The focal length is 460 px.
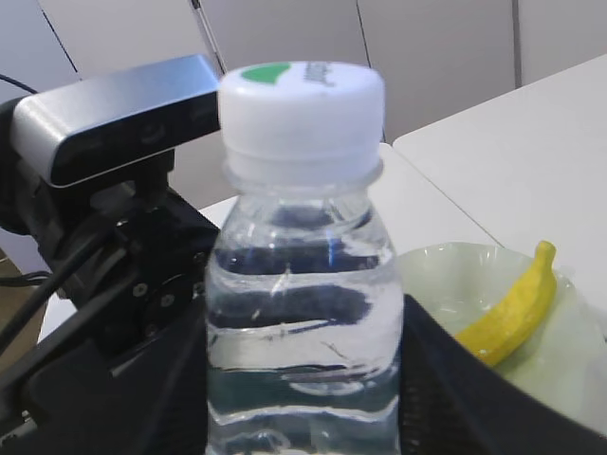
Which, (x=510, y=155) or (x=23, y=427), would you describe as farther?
(x=510, y=155)

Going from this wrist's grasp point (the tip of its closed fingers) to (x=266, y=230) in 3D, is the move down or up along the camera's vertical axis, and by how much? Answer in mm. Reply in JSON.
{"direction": "up", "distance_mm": 21}

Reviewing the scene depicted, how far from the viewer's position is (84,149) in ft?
0.550

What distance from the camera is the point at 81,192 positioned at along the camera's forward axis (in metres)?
0.199

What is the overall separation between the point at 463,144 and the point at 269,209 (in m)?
0.743

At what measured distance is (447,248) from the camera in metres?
0.513

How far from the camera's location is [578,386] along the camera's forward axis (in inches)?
14.58

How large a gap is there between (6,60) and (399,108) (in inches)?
44.13

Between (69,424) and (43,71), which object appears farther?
(43,71)

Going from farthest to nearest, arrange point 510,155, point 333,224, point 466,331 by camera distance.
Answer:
point 510,155 > point 466,331 > point 333,224

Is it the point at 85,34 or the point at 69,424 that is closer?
the point at 69,424

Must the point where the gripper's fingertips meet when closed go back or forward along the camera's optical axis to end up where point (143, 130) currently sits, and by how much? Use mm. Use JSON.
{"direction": "forward", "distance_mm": 56}

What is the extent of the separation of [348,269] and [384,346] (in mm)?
17

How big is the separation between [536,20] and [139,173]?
4.704ft

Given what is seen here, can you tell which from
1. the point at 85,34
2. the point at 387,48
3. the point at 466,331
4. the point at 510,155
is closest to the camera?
the point at 466,331

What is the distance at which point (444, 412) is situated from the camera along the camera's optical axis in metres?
0.075

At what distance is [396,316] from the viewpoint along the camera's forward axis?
94mm

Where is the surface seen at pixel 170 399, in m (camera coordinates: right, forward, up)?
(-0.022, 0.077, -0.031)

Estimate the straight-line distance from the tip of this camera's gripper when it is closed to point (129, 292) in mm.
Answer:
104

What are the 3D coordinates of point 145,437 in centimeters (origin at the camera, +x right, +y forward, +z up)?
(-2.2, 6.5, -3.2)

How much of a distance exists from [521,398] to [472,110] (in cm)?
86.0

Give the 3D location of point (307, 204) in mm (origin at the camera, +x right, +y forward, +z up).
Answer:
(0, 89, 1)

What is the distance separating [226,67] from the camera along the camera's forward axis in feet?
4.286

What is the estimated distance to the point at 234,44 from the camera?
4.174ft

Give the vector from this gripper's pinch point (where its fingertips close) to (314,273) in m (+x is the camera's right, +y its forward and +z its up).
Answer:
(0.003, -0.032, 0.013)

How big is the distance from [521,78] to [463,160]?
0.950 metres

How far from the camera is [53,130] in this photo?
0.163 meters
